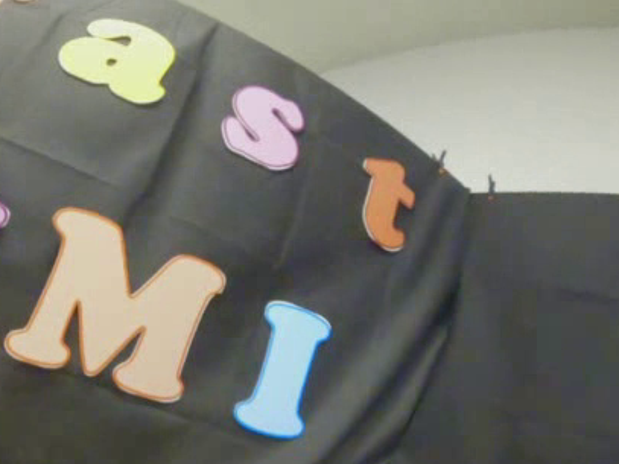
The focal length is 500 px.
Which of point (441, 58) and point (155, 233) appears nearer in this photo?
point (155, 233)

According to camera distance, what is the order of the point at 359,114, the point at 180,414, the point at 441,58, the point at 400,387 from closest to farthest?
the point at 180,414 → the point at 400,387 → the point at 359,114 → the point at 441,58

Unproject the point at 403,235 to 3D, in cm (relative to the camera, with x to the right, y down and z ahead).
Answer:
(27.1, -0.2, 141.1)

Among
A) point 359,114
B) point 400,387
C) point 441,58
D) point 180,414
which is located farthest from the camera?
point 441,58

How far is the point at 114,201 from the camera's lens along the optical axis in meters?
0.924

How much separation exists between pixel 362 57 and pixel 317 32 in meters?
0.352

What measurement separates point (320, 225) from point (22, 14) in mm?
902

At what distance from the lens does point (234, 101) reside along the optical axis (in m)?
1.194

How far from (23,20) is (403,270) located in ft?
3.843

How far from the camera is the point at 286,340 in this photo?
105.6 centimetres

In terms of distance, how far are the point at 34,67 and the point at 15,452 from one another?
914 millimetres

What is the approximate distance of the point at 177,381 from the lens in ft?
2.908

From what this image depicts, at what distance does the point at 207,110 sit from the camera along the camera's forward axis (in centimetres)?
114.1

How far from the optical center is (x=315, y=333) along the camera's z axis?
1.105 meters

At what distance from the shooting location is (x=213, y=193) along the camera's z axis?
1.069 metres

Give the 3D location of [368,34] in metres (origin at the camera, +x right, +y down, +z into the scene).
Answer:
(0.519, -1.410, 2.919)

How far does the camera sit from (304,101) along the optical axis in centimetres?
135.0

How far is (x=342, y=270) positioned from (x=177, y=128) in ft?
1.760

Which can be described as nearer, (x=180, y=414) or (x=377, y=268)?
(x=180, y=414)

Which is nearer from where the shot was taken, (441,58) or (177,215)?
(177,215)

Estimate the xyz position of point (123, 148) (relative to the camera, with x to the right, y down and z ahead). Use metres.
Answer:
(-0.365, -0.208, 0.979)

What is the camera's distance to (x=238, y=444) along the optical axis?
3.001 ft

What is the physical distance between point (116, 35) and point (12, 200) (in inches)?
22.09
